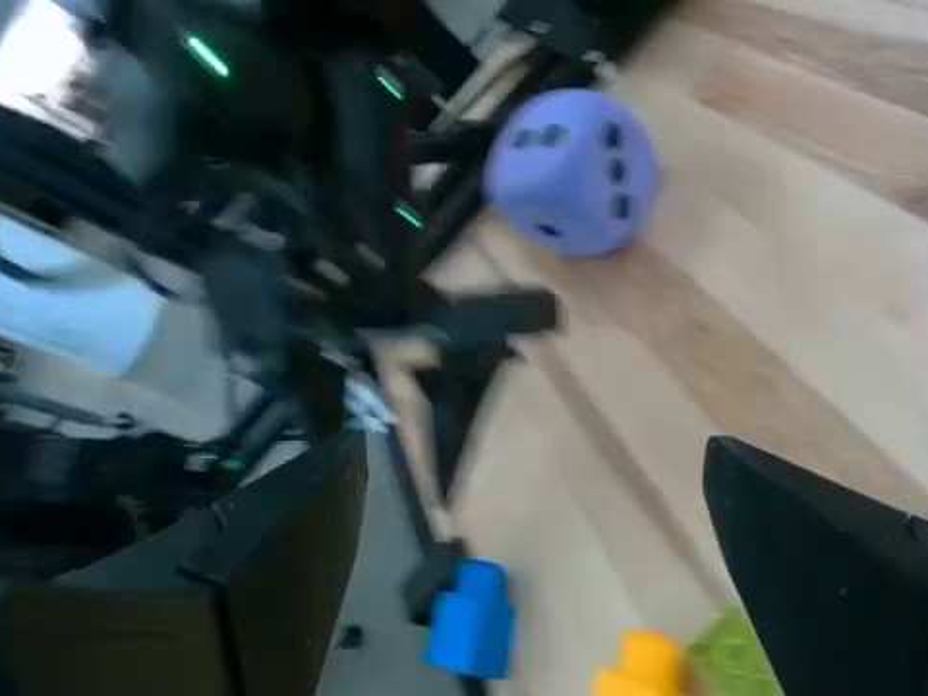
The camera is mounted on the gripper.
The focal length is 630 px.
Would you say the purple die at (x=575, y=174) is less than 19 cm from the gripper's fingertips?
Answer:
nope
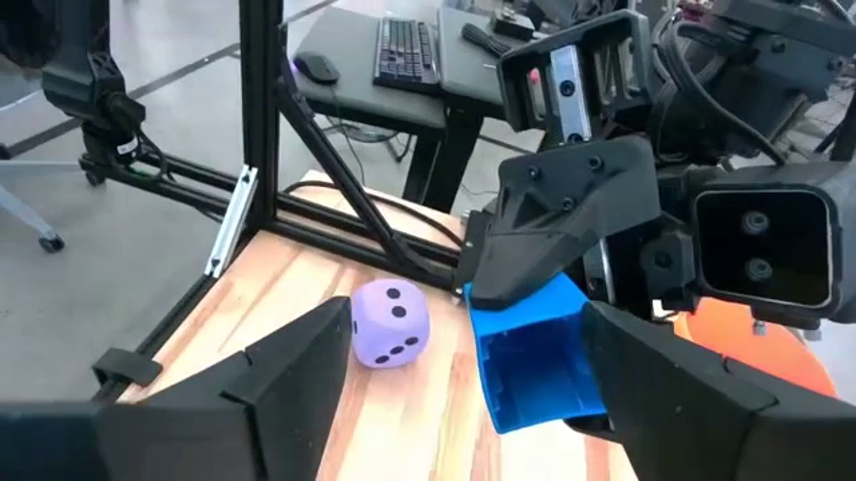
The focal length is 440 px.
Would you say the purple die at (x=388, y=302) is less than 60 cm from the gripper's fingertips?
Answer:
yep
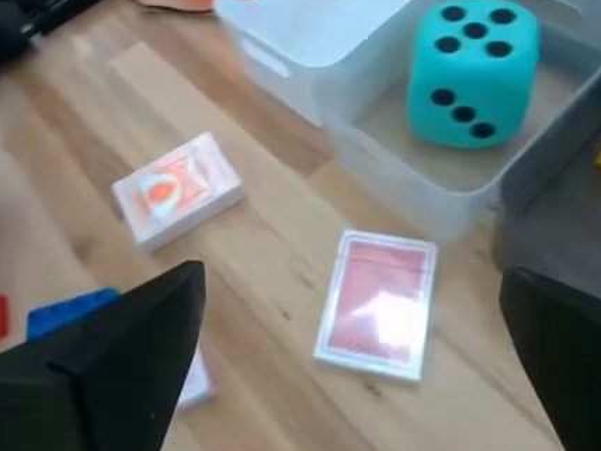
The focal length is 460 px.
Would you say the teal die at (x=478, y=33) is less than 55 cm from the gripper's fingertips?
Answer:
yep
